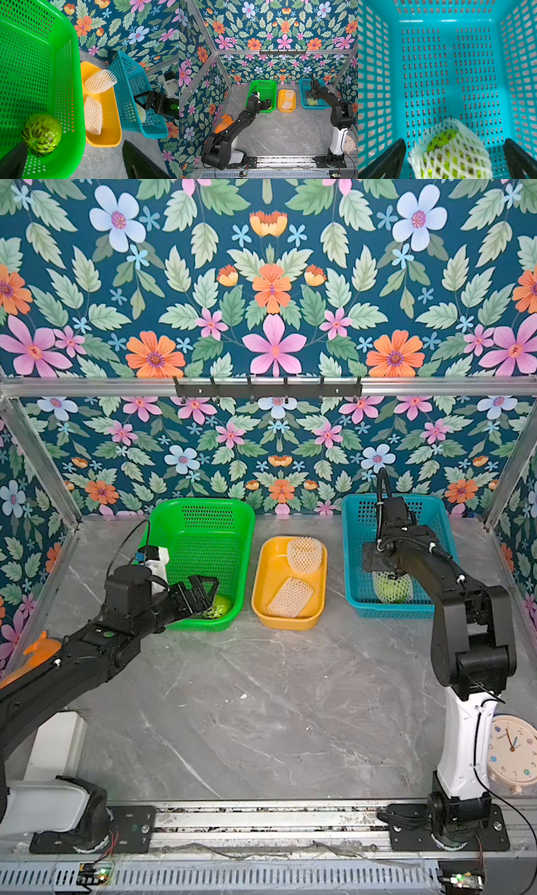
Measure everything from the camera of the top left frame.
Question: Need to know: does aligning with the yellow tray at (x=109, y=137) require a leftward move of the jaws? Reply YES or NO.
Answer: NO

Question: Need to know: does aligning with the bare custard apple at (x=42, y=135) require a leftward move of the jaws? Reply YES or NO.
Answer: YES

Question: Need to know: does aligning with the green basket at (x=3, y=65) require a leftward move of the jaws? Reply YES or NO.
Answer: YES

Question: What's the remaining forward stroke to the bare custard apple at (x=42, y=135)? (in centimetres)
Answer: I'd say 5.6 centimetres.

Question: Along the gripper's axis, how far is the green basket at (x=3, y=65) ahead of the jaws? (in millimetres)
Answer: 174 millimetres.

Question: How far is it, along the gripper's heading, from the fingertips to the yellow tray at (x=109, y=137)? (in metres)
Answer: The yellow tray at (x=109, y=137): 0.155 metres.

